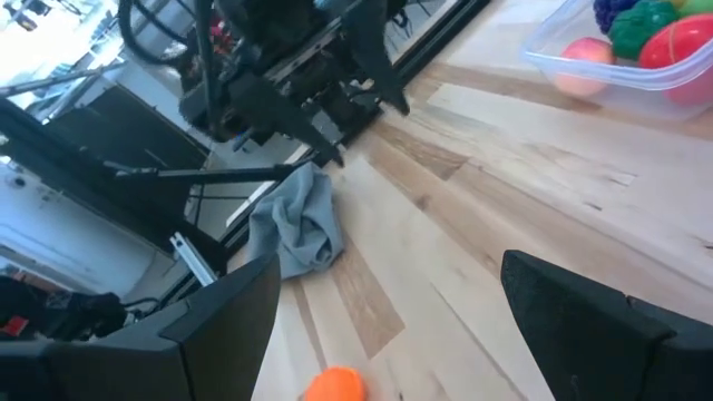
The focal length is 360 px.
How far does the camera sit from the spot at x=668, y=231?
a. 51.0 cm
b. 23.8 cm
b. 23.8 cm
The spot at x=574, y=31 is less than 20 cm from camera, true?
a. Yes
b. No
b. No
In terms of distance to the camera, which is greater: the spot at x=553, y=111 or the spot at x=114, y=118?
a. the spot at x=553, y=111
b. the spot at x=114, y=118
b. the spot at x=114, y=118
